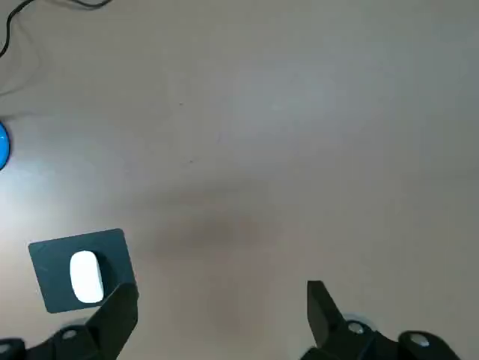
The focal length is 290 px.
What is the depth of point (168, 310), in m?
0.63
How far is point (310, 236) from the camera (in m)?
0.60
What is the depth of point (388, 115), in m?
0.56
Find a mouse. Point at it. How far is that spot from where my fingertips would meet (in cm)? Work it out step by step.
Where the fingertips would meet: pixel (224, 283), depth ≈ 15.6 cm
Mouse: pixel (84, 276), depth ≈ 58.8 cm
Forward = object depth − fingertip depth = 58.8 − 15.6 = 43.2 cm
Right of the fingertips ≈ -30.9 cm
Down from the fingertips ≈ 13.9 cm
Total distance = √(forward² + right² + down²) = √(43.2² + (-30.9)² + 13.9²) = 54.9 cm
